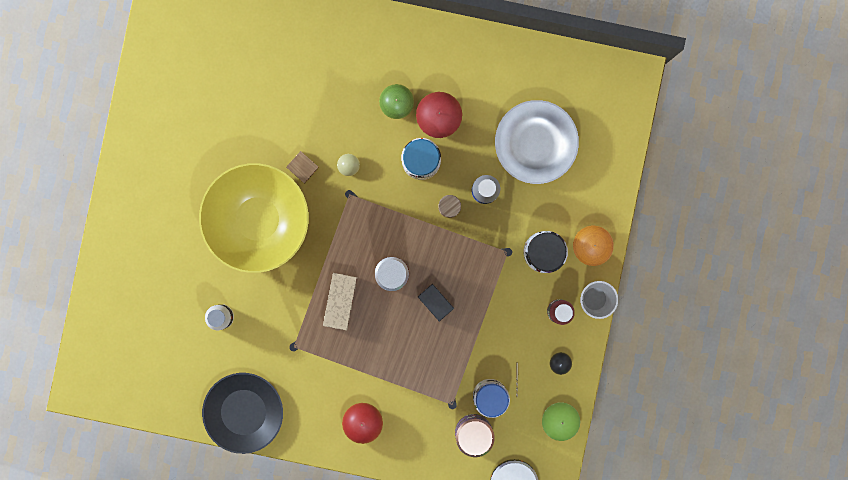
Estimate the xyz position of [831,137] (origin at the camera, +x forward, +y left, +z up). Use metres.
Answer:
(4.388, -0.861, 0.217)

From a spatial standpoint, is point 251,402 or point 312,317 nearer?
point 312,317

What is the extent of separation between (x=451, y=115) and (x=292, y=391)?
1.847 feet

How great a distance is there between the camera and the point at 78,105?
4.388 m

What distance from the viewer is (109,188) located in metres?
3.673

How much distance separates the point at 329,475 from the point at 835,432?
1.072m

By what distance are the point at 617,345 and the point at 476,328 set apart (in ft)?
3.534

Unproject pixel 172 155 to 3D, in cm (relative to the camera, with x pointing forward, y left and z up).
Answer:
(367.3, 44.5, 15.0)

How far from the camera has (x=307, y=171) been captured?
11.982ft

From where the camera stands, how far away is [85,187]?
4.386 meters

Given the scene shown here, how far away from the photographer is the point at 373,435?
11.856 ft

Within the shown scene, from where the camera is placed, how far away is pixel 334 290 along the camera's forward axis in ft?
10.923

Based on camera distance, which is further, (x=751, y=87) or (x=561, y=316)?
(x=751, y=87)

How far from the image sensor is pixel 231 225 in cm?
366.5

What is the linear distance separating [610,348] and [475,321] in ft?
3.526

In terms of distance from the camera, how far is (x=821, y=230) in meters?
4.386
